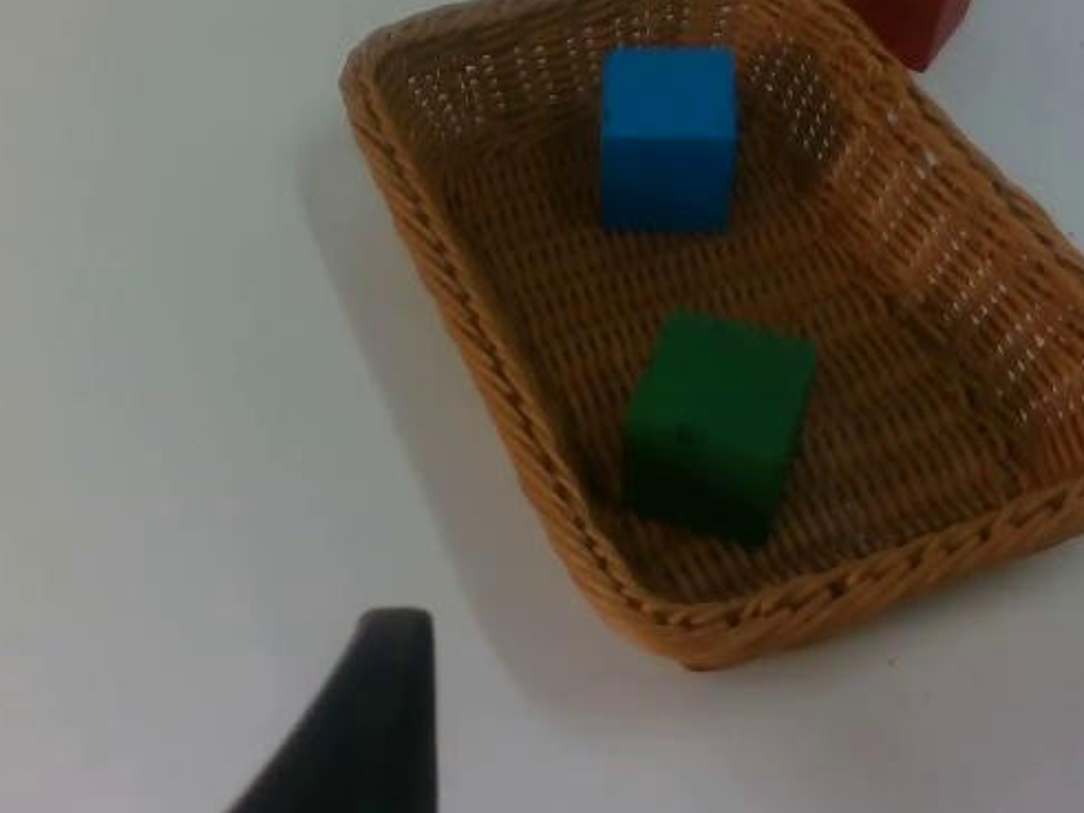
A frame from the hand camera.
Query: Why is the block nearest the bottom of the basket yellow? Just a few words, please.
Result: It's green, not yellow.
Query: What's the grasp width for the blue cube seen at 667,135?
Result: 4.9 centimeters.
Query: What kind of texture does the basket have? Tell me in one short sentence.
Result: It has a woven, wicker-like texture.
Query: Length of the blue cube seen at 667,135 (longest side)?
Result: 7.0 centimeters.
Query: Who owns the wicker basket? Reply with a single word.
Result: Unknown
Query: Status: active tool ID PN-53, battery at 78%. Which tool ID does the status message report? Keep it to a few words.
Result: Tool ID PN-53
